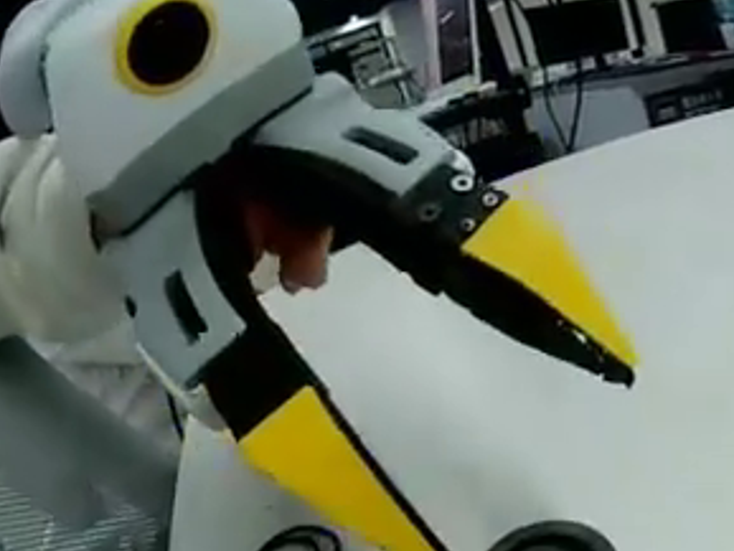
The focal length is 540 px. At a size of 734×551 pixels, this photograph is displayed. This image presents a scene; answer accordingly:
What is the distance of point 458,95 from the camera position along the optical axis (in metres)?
0.75

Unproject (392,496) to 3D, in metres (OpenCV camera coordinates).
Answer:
(0.004, 0.042, 0.099)

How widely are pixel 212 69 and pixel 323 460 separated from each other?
0.10 metres

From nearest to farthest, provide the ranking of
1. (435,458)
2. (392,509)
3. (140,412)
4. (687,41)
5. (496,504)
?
(392,509)
(496,504)
(435,458)
(140,412)
(687,41)

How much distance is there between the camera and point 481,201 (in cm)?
12.5

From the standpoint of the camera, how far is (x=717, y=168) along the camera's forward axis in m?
0.41

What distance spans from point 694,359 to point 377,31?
544.9 centimetres

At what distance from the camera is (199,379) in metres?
0.12

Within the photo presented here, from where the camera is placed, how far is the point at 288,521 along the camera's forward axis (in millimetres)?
212

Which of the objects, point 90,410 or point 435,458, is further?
point 90,410

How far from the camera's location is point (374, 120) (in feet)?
0.50

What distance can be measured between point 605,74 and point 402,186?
226.6cm

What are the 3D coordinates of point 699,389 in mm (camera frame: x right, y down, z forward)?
(122, 39, 169)

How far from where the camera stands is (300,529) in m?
0.20

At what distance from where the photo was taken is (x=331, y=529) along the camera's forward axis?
194 millimetres

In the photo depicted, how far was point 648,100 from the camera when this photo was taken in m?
1.84

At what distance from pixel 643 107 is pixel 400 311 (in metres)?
1.92

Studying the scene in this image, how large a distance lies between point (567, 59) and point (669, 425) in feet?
8.77

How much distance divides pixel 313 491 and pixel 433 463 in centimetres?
11.2

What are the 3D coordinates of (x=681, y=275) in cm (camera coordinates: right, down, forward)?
(16.6, -0.6, 25.4)

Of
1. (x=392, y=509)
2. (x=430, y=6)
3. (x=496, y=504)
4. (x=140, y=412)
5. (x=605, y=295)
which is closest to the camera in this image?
(x=392, y=509)

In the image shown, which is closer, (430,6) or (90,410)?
(90,410)

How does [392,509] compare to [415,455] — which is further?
[415,455]
